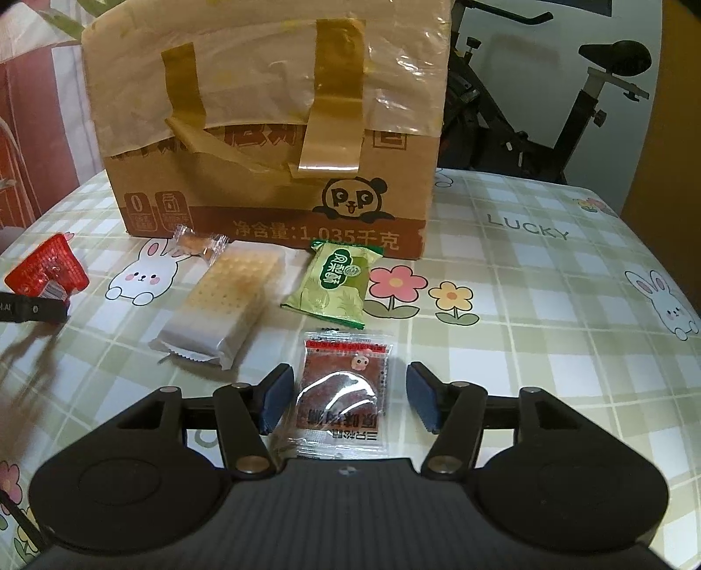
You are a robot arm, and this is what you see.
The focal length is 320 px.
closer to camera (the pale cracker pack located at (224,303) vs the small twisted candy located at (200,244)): The pale cracker pack.
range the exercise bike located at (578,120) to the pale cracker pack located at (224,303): 103.3 cm.
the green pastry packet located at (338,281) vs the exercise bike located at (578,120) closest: The green pastry packet.
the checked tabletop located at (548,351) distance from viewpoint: 17.1 cm.
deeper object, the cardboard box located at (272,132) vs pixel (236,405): The cardboard box located at (272,132).
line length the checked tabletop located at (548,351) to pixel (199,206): 27.0 cm.
